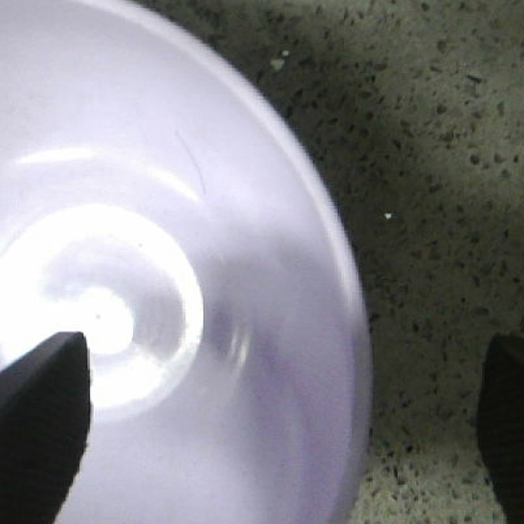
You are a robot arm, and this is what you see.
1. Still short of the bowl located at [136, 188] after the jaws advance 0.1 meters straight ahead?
no
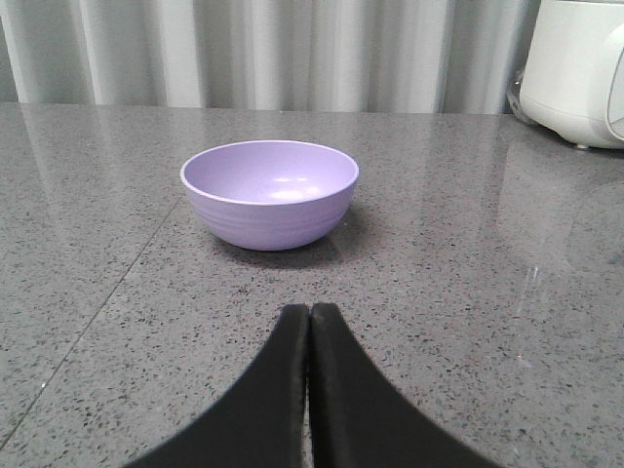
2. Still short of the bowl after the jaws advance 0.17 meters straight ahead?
yes
